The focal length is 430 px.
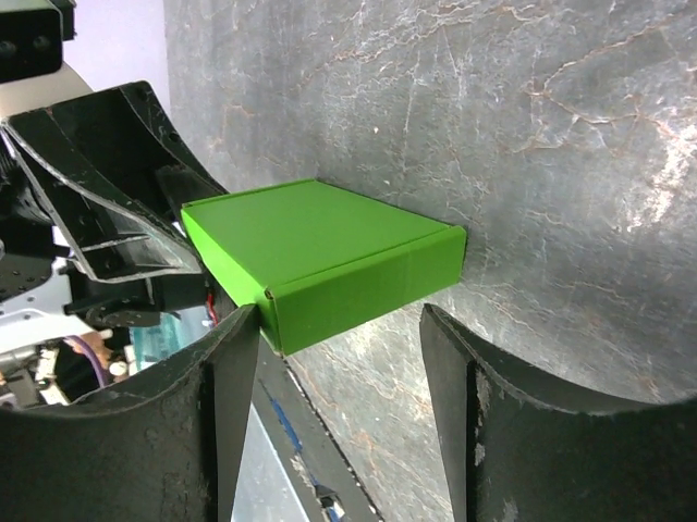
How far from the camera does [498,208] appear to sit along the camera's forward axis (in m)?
0.152

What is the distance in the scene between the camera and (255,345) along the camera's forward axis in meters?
0.136

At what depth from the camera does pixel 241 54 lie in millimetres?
343

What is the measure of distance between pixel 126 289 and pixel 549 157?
44.4 cm

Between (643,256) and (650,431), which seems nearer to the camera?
(650,431)

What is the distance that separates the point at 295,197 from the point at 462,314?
0.351 feet

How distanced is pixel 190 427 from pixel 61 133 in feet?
0.718

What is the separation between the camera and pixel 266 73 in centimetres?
30.6

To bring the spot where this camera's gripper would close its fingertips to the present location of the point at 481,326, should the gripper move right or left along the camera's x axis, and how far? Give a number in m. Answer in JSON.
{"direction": "right", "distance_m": 0.055}

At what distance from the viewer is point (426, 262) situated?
16.0cm

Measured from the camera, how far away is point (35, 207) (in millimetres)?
284

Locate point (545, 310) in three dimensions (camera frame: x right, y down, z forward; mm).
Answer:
(67, 16, 142)

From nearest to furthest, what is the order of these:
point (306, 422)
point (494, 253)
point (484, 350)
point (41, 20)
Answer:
point (484, 350) < point (494, 253) < point (41, 20) < point (306, 422)

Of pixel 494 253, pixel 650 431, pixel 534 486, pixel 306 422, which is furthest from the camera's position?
pixel 306 422

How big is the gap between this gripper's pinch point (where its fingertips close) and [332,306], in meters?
0.007

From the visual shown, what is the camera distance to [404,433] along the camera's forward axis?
22.6 cm

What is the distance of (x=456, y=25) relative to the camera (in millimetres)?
154

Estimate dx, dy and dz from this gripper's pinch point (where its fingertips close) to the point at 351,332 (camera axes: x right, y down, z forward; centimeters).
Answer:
(0.5, 2.5, 11.0)

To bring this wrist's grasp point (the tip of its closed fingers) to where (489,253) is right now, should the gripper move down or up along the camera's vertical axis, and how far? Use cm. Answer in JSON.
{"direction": "up", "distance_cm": 2.1}

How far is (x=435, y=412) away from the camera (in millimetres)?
125

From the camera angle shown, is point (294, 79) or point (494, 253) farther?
point (294, 79)

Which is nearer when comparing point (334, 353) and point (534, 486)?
point (534, 486)

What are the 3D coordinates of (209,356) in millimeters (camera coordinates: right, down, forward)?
(-31, 22, 97)

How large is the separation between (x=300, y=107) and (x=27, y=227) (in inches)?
9.24

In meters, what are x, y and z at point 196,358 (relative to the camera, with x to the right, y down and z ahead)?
(-0.034, 0.022, 0.096)

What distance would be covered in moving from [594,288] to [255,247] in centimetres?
11.7

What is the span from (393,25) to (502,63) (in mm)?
64
